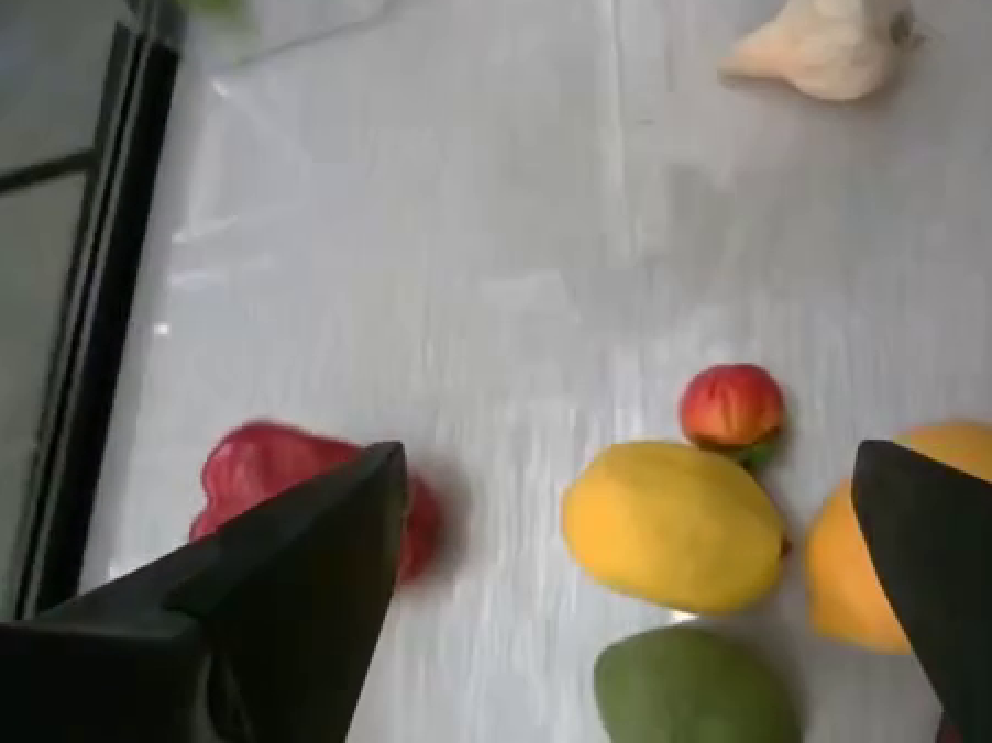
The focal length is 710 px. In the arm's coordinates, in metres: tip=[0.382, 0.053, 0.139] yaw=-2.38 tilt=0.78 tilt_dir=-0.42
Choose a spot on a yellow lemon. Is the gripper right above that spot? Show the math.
Yellow lemon: at (674, 530)
Spot straight below the gripper: (730, 542)
Error right in the picture ≈ -0.015 m
Error up in the picture ≈ 0.003 m
Picture right, in the arm's axes = (cos(yaw), sin(yaw)) = (cos(-2.38), sin(-2.38)) = (-0.724, -0.690)
Picture up, in the arm's axes = (-sin(yaw), cos(yaw)) = (0.690, -0.724)
Move = error right * picture right + error up * picture up = -0.015 * (-0.724, -0.690) + 0.003 * (0.690, -0.724) = (0.013, 0.008) m
Goal = tip + move = (0.382, 0.053) + (0.013, 0.008) = (0.395, 0.061) m
Length of the move = sqrt(0.013^2 + 0.008^2) = 0.015 m
Lined up (within 0.02 m)? 0.015 < 0.02, so yes
